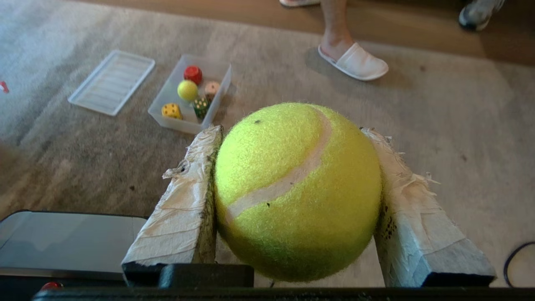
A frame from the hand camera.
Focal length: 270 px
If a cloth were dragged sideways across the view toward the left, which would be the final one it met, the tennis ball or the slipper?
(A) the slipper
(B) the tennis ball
(B) the tennis ball

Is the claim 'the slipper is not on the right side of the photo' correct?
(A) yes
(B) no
(B) no

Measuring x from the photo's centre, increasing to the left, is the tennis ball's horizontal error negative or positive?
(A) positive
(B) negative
(A) positive

